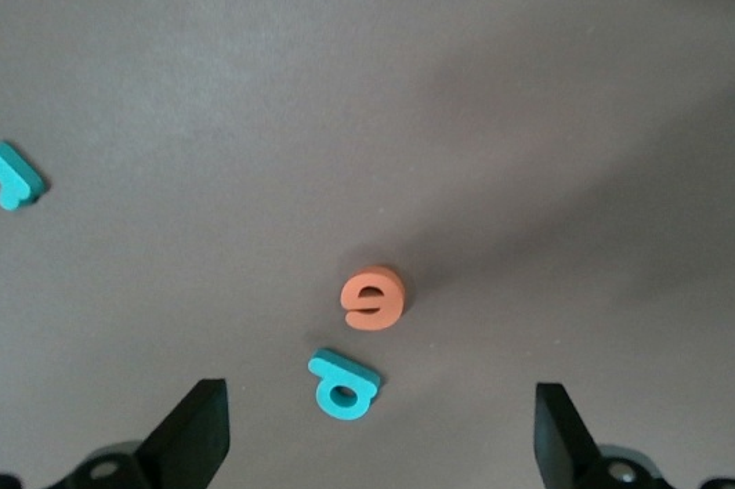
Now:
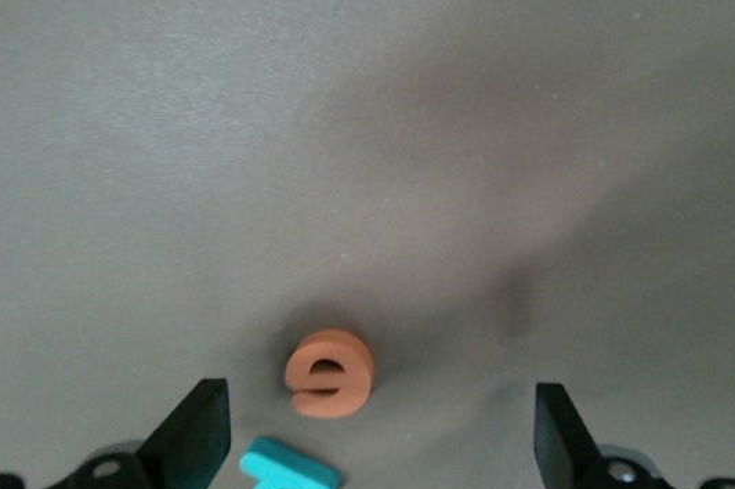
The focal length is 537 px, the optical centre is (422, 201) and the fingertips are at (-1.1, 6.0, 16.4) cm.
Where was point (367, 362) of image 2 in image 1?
[400, 288]
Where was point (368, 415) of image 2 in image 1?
[401, 327]
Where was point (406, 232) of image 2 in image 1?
[427, 192]
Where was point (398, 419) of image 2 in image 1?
[424, 331]
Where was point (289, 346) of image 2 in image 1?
[343, 277]
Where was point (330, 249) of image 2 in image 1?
[371, 206]
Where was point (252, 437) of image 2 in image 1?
[316, 348]
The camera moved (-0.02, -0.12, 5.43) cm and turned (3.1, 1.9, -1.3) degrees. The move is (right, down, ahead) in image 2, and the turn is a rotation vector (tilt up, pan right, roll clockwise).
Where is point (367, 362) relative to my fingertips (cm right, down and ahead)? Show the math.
Match in image 1: (400, 288)
Lens distortion: small
Without the rotation = (400, 288) rotated by (-3.1, -1.9, 1.3) degrees = (379, 318)
Shift in y = 318 - 362 = -44 px
Pixels from centre = 318 - 201 = 117 px
Depth = (focal length * move down - pixels from centre * move ahead) / shift = (537 * (-0.12) - 117 * 5.43) / (-44) = (-64.44 - 635.31) / (-44) = -699.75 / (-44) = 15.9 cm
Right of the camera = (x - centre x) * depth / focal length = (367 - 422) * 15.9 / 537 = -1.6 cm
Down from the camera = (y - centre y) * depth / focal length = (362 - 201) * 15.9 / 537 = 4.8 cm
From the fingertips = (right, down, depth) - fingertips = (-1.6, 4.8, 15.9) - (-1.1, 6.0, 16.4) = (-0.5, -1.2, -0.5) cm
Between the fingers? maybe
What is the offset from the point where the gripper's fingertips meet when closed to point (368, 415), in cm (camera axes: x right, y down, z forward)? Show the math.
Match in image 1: (401, 327)
Lens distortion: small
Without the rotation = (401, 327) rotated by (-3.1, -1.9, 1.3) degrees = (379, 358)
Shift in y = 358 - 415 = -57 px
Pixels from centre = 358 - 201 = 157 px
Depth = (focal length * move down - pixels from centre * move ahead) / shift = (537 * (-0.12) - 157 * 5.43) / (-57) = (-64.44 - 852.51) / (-57) = -916.95 / (-57) = 16.1 cm
Right of the camera = (x - centre x) * depth / focal length = (368 - 422) * 16.1 / 537 = -1.6 cm
Down from the camera = (y - centre y) * depth / focal length = (415 - 201) * 16.1 / 537 = 6.4 cm
From the fingertips = (right, down, depth) - fingertips = (-1.6, 6.4, 16.1) - (-1.1, 6.0, 16.4) = (-0.5, 0.4, -0.3) cm
Between the fingers? yes
